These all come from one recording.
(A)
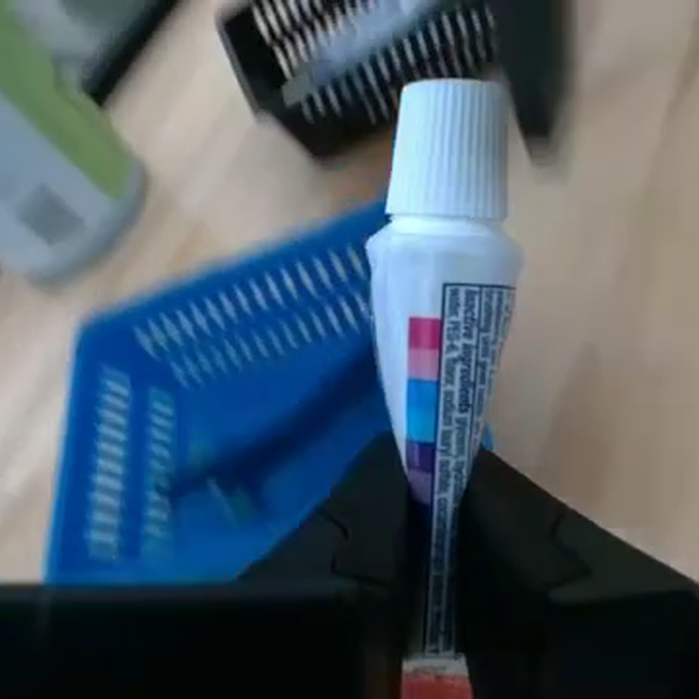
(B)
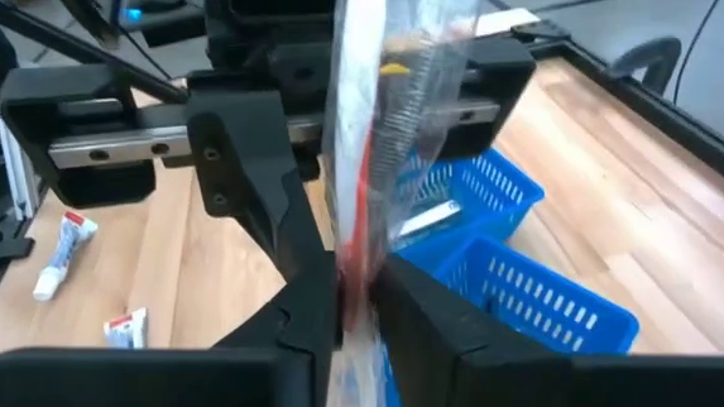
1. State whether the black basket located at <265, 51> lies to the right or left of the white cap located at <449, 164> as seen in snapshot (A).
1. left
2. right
1. left
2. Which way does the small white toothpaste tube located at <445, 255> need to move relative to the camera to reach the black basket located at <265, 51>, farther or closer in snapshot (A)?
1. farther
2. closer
1. farther
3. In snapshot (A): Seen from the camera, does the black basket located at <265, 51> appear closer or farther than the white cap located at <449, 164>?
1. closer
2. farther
2. farther
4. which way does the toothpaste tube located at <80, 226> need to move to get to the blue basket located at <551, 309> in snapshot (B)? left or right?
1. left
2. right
2. right
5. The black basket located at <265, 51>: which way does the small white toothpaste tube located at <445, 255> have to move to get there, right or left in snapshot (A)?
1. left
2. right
1. left
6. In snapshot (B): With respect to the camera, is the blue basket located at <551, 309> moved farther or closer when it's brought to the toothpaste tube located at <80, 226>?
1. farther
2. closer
1. farther
